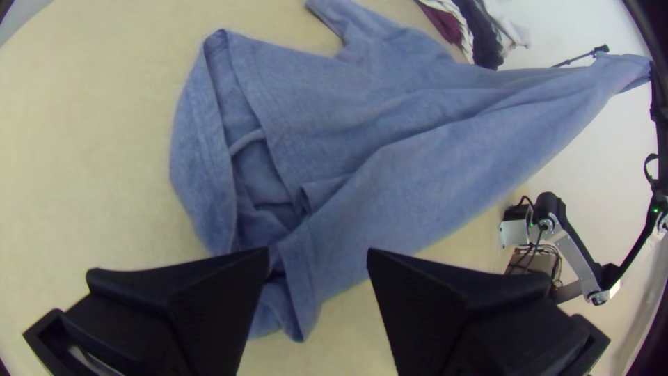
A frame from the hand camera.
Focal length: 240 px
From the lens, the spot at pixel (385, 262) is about 3.4 inches away.
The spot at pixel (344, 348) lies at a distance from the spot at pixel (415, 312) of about 6.9 inches.
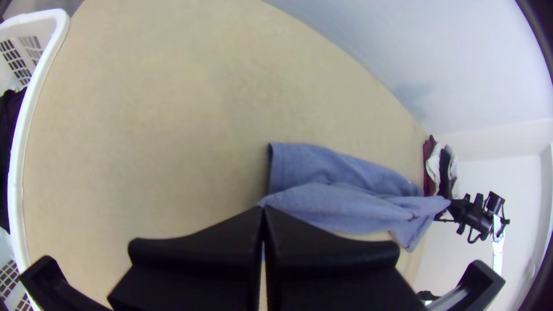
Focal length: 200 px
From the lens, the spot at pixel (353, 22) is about 14.7 inches away.
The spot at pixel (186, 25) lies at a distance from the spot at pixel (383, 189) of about 18.0 inches.
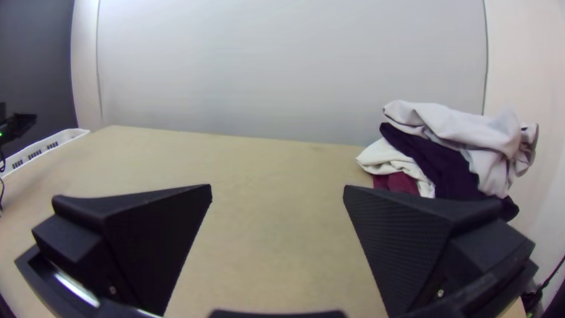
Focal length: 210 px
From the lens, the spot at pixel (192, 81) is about 27.8 inches away.
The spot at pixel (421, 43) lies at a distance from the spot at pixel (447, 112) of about 15.0 inches.
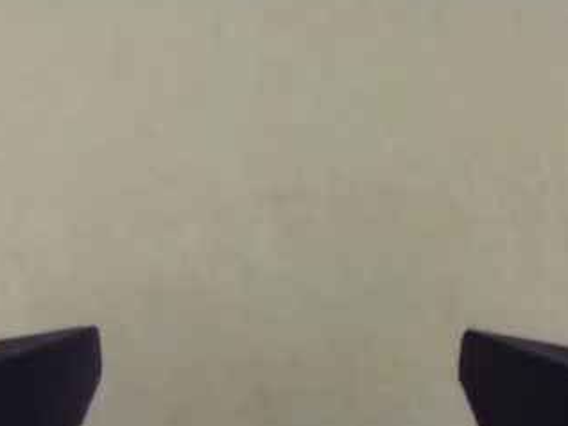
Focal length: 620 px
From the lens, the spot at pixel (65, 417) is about 3.6 inches away.
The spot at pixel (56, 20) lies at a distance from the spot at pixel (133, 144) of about 3.7 inches.
